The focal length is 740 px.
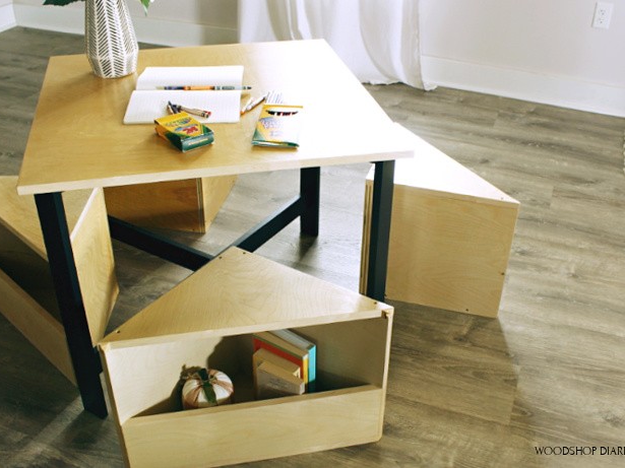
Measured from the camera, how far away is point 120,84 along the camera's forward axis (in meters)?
1.87

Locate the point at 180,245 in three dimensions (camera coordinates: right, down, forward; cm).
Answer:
(-38, 3, 213)

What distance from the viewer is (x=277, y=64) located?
200cm

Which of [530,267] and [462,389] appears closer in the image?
[462,389]

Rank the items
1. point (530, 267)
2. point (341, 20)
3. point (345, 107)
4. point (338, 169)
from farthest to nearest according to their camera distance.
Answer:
point (341, 20)
point (338, 169)
point (530, 267)
point (345, 107)

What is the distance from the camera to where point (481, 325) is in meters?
2.07

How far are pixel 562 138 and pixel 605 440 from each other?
170 centimetres

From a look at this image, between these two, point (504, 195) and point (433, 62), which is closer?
point (504, 195)

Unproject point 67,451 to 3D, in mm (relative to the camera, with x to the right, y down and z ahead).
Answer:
(-554, 492, 1659)

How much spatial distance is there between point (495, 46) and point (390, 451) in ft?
7.75

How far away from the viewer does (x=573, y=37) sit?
10.9ft

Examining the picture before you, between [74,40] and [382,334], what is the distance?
3.33 m

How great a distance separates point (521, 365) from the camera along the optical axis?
1929 mm

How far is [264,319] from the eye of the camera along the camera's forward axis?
5.01 ft

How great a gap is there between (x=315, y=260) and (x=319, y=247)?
3.1 inches

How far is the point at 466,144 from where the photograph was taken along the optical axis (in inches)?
120

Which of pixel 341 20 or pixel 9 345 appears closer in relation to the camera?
pixel 9 345

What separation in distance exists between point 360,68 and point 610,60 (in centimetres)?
113

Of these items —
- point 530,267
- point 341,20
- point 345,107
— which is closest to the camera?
point 345,107

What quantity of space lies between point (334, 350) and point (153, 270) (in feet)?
2.72

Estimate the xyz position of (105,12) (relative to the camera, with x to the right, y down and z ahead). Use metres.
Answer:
(-0.50, -0.54, 1.79)

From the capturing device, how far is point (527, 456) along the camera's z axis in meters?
1.67

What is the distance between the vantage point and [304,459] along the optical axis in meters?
1.65
